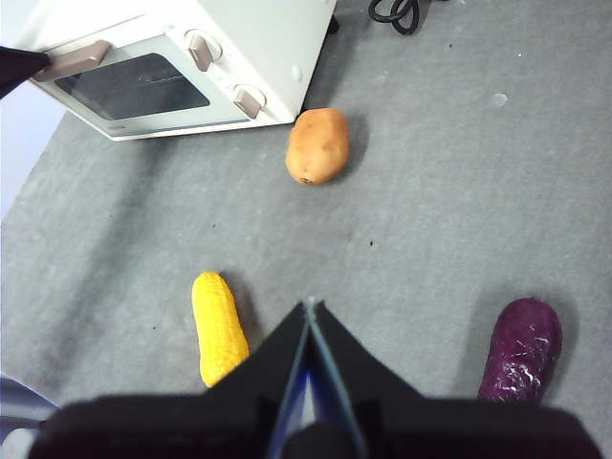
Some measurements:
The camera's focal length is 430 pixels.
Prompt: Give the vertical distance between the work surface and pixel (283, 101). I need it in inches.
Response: ~2.3 inches

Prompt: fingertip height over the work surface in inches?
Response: ~9.3 inches

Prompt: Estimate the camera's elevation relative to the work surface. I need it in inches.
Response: ~13.8 inches

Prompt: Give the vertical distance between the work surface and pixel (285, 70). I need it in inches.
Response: ~2.8 inches

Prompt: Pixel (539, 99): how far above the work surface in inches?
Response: ~0.0 inches

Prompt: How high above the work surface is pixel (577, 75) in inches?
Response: ~0.0 inches

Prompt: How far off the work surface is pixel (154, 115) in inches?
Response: ~2.6 inches

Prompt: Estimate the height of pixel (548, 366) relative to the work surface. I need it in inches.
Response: ~1.2 inches

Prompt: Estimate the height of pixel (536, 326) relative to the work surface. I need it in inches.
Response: ~1.5 inches

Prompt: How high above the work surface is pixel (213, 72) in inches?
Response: ~4.8 inches

